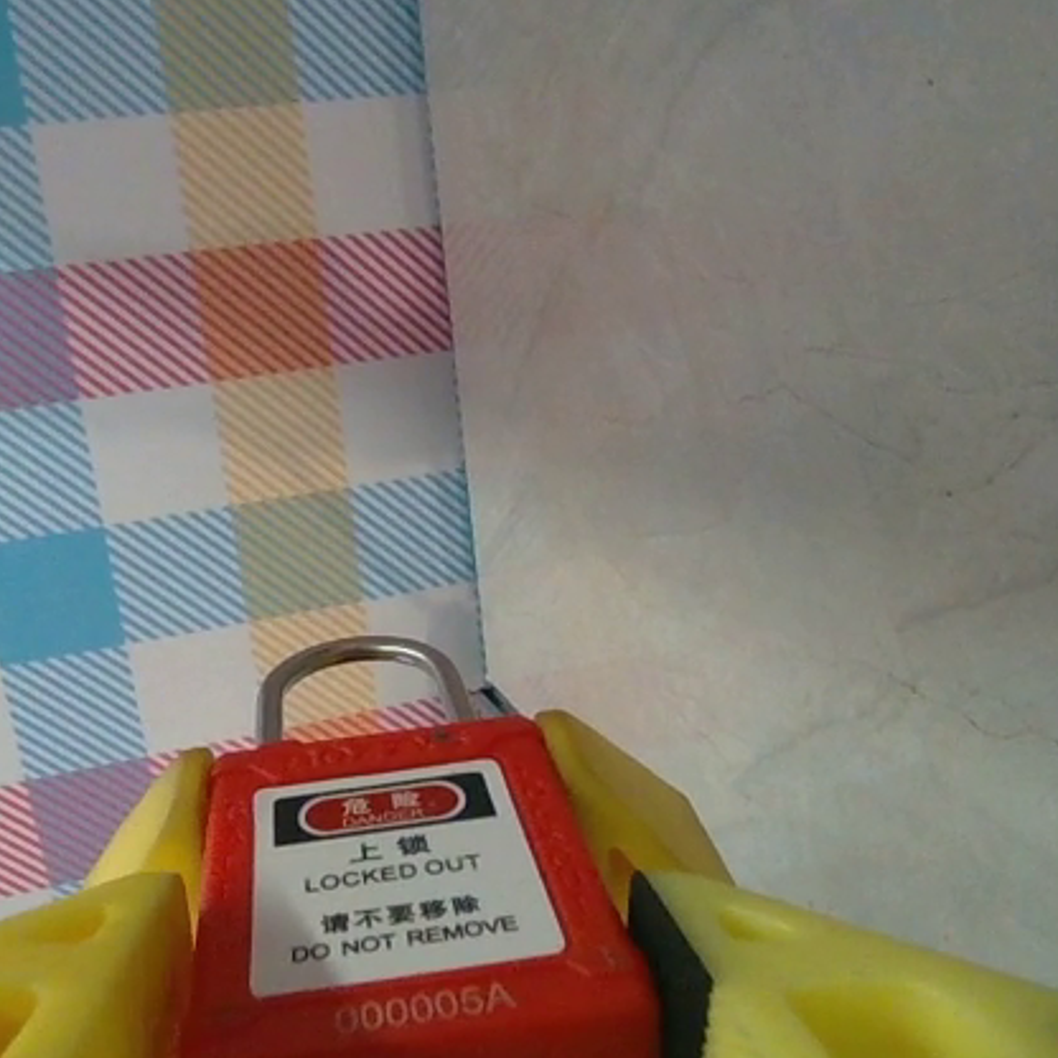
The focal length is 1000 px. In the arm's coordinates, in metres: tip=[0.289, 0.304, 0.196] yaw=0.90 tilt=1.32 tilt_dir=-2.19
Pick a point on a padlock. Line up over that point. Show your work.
Padlock: pixel (405, 952)
Going straight down, the gripper lands at: (408, 924)
Gap right in the picture ≈ 0.007 m
Gap up in the picture ≈ 0.006 m (measured in the arm's xy plane; from this camera angle, the point appears below the landing spot)
Picture right, in the arm's axes = (cos(yaw), sin(yaw)) = (cos(0.90), sin(0.90)) = (0.622, 0.783)
Picture up, in the arm's axes = (-sin(yaw), cos(yaw)) = (-0.783, 0.622)
Move = gap right · picture right + gap up · picture up = 0.007 · (0.622, 0.783) + 0.006 · (-0.783, 0.622) = (0.000, 0.009) m
Goal = tip + move = (0.289, 0.304) + (0.000, 0.009) = (0.289, 0.313) m
Distance to move = √(0.000² + 0.009²) = 0.009 m
Lined up before the move (within 0.02 m)? 0.009 < 0.02, so yes
